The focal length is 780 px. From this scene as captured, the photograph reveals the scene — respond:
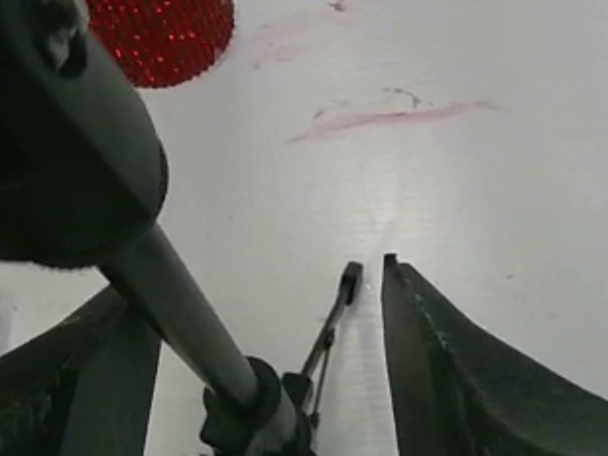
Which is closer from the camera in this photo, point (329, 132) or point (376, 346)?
point (376, 346)

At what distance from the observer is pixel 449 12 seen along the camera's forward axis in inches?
16.96

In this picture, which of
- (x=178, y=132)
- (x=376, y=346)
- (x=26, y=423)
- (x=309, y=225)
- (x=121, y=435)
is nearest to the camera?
(x=26, y=423)

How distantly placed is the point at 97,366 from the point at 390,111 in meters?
0.33

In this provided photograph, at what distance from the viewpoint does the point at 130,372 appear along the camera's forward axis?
12.4 cm

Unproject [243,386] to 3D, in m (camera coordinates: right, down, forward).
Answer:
(-0.014, 0.036, 0.179)

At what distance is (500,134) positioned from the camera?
39.8 cm

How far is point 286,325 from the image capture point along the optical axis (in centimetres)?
36.9

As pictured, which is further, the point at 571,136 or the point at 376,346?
the point at 571,136

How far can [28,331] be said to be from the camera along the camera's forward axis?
0.38 meters

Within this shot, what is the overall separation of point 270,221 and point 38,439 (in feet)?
1.02

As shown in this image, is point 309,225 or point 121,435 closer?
point 121,435

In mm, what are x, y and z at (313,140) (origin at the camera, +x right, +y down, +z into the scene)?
(5, -46, 406)

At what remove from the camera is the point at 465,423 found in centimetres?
7.9

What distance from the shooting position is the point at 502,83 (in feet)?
1.34

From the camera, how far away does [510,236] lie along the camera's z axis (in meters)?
0.38

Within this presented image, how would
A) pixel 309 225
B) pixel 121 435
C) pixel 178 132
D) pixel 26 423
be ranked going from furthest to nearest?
1. pixel 178 132
2. pixel 309 225
3. pixel 121 435
4. pixel 26 423

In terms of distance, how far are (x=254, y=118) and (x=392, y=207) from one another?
0.296 ft

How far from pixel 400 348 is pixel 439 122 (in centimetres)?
29.3

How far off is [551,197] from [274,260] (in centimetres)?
14.0

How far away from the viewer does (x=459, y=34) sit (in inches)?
16.73

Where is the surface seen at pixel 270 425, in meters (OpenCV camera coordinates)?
(-0.009, 0.050, 0.201)

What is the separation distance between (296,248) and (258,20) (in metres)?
0.14
